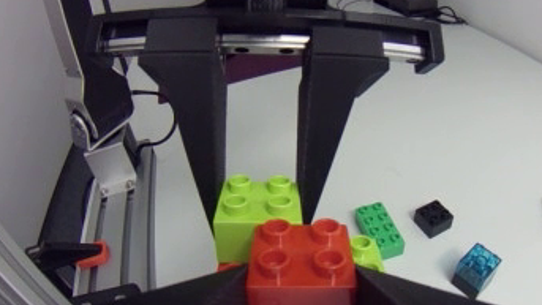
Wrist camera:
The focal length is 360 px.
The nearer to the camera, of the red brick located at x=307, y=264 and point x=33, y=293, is the red brick located at x=307, y=264.
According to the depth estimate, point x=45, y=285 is 190 millimetres from the camera.
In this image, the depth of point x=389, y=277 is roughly 83 millimetres.
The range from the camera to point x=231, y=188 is 142 millimetres.
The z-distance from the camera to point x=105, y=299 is 295 millimetres.
